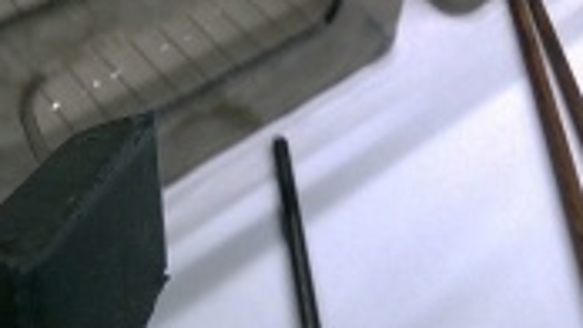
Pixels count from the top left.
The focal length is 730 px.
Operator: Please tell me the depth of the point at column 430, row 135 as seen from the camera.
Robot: Roughly 21.7 centimetres.
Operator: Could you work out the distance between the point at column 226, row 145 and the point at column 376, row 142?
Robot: Roughly 4.4 centimetres.
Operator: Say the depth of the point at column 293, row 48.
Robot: Roughly 19.4 centimetres.
